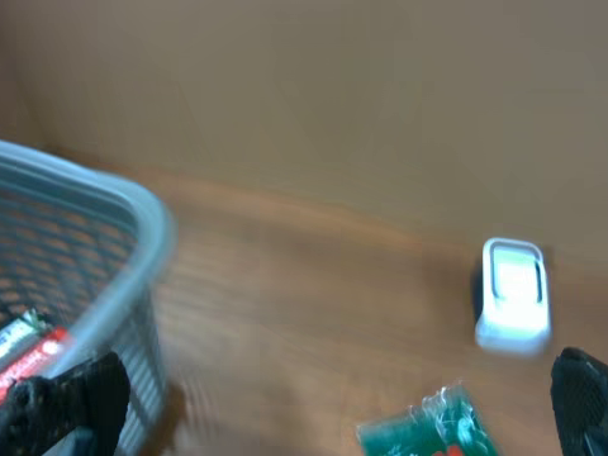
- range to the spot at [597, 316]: 594 millimetres.
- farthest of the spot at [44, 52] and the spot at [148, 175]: The spot at [148, 175].
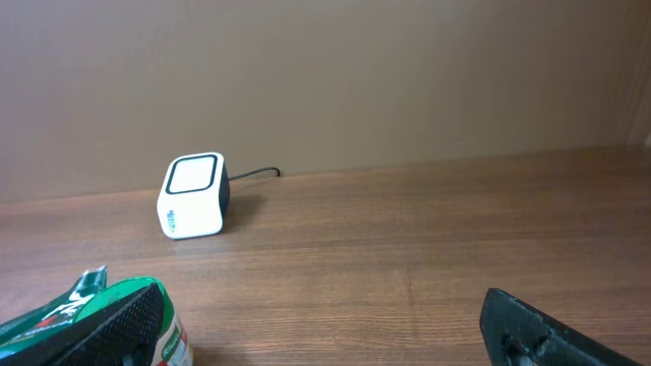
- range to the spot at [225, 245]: 459 millimetres.
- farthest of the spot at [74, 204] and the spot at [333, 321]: The spot at [74, 204].
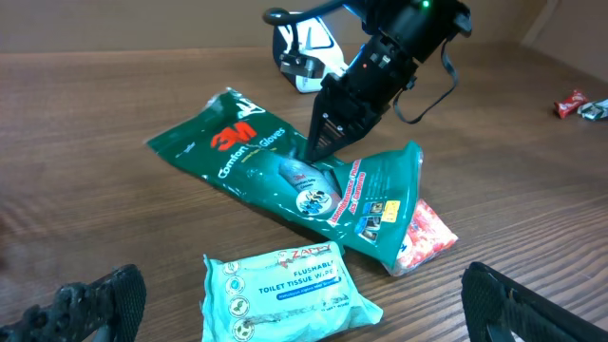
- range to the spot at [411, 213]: 262 millimetres.
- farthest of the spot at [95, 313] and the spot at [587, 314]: The spot at [587, 314].
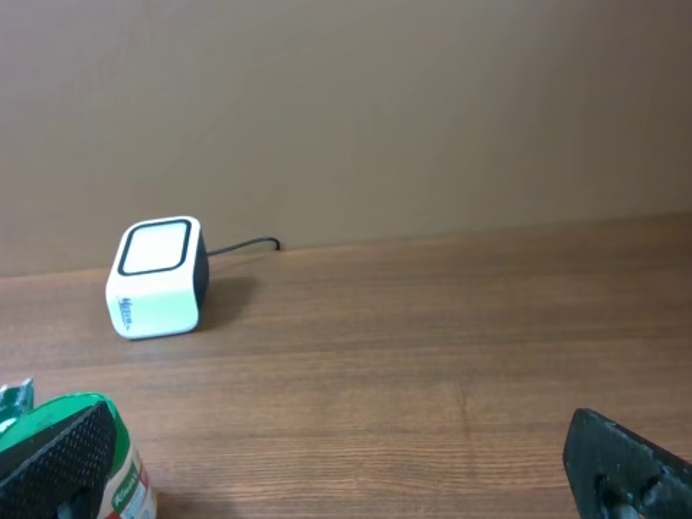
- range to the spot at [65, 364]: 457 millimetres.
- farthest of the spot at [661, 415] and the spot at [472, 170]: The spot at [472, 170].
